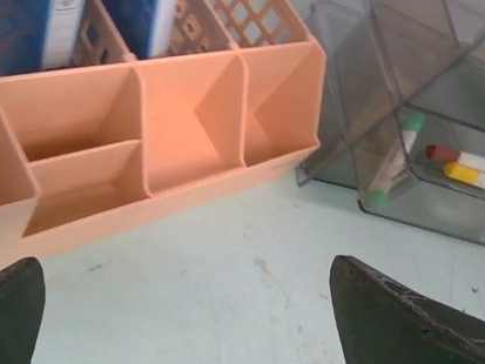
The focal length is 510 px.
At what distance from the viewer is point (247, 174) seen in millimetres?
359

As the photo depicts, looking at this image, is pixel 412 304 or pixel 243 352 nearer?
pixel 412 304

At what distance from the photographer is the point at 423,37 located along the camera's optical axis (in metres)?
0.347

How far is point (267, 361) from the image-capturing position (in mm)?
327

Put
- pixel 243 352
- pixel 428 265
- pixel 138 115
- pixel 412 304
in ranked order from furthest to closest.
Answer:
pixel 428 265, pixel 243 352, pixel 138 115, pixel 412 304

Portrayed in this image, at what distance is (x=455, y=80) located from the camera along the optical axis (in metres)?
0.343

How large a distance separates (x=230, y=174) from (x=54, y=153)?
0.114 m

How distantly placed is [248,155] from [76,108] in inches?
6.64

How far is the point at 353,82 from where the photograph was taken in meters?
0.399

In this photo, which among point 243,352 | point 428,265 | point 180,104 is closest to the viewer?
point 243,352

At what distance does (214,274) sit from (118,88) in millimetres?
138

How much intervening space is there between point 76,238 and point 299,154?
18.3cm

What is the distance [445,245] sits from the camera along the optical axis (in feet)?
1.630

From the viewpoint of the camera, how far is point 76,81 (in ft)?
0.829

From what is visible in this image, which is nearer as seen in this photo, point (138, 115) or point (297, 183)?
point (138, 115)

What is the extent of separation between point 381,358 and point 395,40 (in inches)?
11.78

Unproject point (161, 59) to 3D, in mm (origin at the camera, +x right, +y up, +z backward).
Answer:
(-46, 69, -284)

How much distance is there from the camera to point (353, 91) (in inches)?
15.59

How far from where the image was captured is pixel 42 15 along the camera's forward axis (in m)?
0.250

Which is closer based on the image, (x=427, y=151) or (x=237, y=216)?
(x=237, y=216)

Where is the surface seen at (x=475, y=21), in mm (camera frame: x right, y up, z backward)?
(135, 93, -315)

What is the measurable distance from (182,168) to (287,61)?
11.4 centimetres

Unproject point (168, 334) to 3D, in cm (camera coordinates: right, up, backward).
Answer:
(-4.5, -9.3, -29.8)
